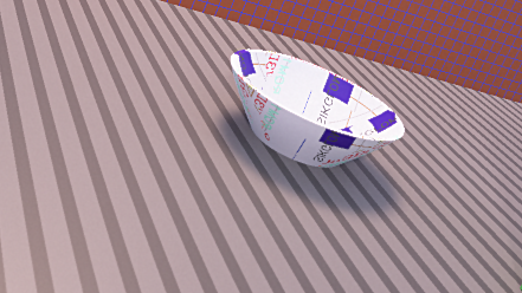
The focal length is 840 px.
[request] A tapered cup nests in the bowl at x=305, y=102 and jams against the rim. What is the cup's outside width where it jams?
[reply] Approx. 8 cm.
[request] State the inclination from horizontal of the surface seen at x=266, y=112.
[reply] Approx. 54°.
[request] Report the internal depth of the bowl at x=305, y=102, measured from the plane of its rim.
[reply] Approx. 2 cm.
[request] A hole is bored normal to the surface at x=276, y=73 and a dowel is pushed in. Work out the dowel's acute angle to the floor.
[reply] Approx. 37°.
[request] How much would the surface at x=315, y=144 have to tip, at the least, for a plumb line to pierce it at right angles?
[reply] Approx. 52°.
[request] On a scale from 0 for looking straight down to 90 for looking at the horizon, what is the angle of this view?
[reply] Approx. 69°.
